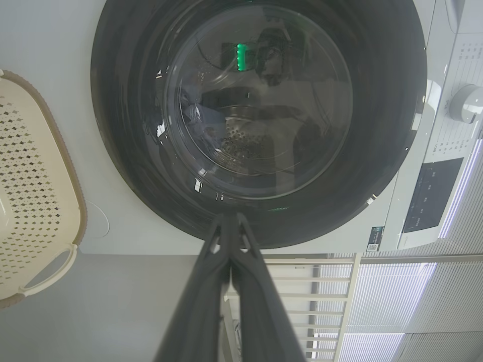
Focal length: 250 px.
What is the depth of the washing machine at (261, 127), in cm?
40.6
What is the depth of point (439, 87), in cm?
35.7
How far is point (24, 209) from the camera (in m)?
0.45
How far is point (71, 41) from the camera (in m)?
0.35
